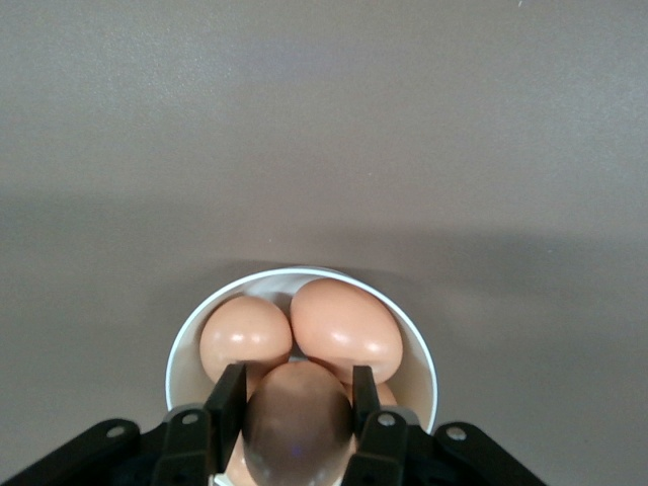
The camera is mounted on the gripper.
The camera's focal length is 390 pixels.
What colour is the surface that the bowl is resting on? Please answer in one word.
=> Grey
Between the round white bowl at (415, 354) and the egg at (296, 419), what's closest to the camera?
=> The egg.
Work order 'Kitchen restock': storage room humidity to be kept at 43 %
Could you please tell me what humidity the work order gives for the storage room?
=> 43 %
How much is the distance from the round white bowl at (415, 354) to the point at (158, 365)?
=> 0.142 m.
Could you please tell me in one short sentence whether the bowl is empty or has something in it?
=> The bowl has several eggs in it.
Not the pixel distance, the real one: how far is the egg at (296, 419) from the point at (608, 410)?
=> 0.192 m.
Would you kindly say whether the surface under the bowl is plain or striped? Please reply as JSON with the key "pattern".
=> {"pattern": "plain"}
